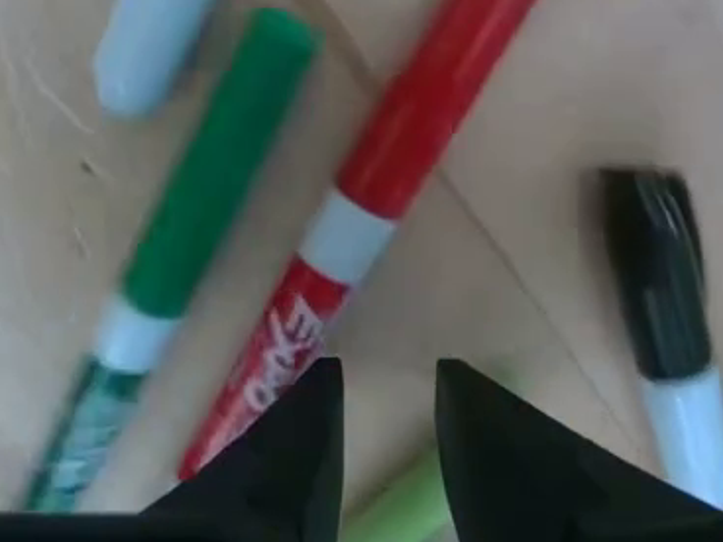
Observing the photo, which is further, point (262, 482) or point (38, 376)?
point (38, 376)

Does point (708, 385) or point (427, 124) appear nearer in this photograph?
point (427, 124)

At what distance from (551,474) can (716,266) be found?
6.1cm

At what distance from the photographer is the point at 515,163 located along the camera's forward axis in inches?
3.86

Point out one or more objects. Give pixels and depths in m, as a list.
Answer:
- green marker (197,209): 0.091 m
- red marker (384,169): 0.091 m

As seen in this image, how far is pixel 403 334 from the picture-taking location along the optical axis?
10.9 cm

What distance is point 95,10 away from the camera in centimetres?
8.4

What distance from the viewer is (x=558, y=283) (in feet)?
0.352

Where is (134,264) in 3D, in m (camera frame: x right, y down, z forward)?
(-0.035, -0.001, 0.096)

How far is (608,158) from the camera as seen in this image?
0.324 feet

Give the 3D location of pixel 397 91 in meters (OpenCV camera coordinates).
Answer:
(0.005, -0.025, 0.090)

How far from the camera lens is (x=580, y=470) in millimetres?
68

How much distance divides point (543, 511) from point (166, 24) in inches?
2.88

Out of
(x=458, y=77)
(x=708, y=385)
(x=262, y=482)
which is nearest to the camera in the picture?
(x=262, y=482)

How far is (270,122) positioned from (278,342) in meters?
0.034

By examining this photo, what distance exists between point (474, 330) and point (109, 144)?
6.6cm

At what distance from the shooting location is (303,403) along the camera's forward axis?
0.280ft

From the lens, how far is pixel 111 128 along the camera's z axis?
0.090 m
